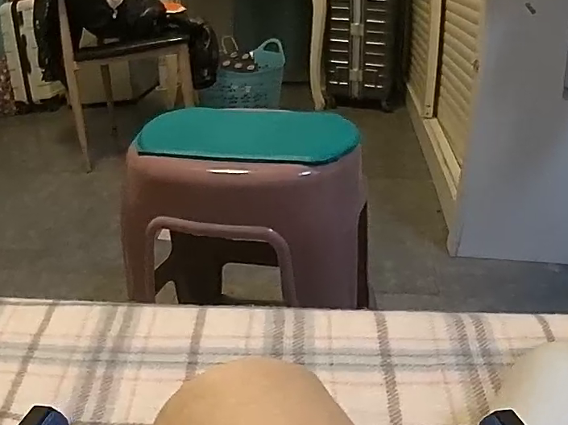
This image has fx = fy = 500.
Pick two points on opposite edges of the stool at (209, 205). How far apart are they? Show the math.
Physical span ≈ 33.2 cm
Edge pixels: (121, 203), (366, 210)
Apparent span = sqrt((366 - 121)^2 + (210 - 203)^2) = 245 px
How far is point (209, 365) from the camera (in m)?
0.262
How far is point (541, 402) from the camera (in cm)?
15.9
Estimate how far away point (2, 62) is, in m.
2.287
